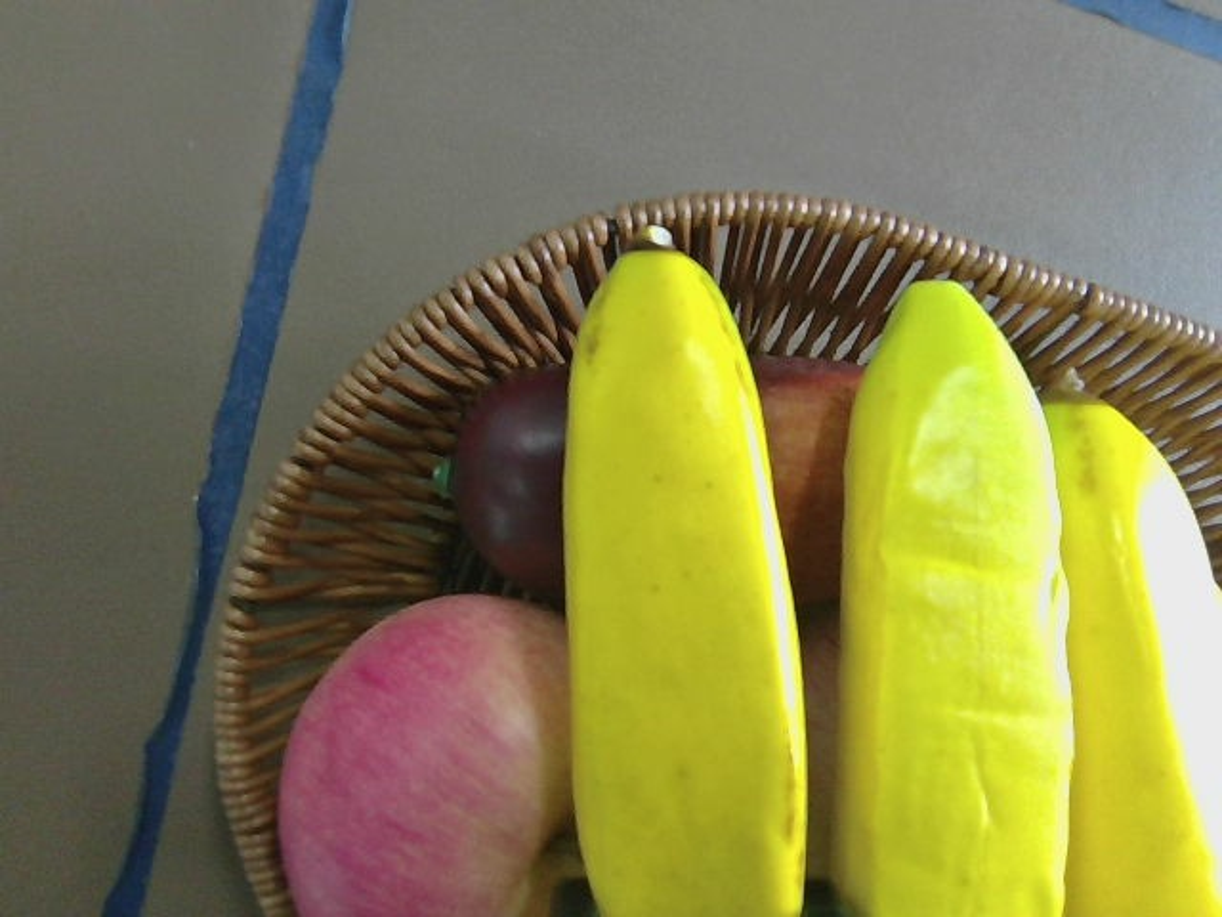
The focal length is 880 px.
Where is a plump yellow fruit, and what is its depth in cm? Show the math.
Location: (957, 730)
Opposite edges: (842, 596), (1065, 604)
Size in pixels = √((1065 - 842)² + (604 - 596)²) = 223 px
True size ≈ 3.4 cm
Distance from the camera = focal length · true size / size in pixels = 880 · 3.4 / 223 = 13.4 cm
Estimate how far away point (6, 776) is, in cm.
22.8
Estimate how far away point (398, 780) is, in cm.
15.6
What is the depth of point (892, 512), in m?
0.142
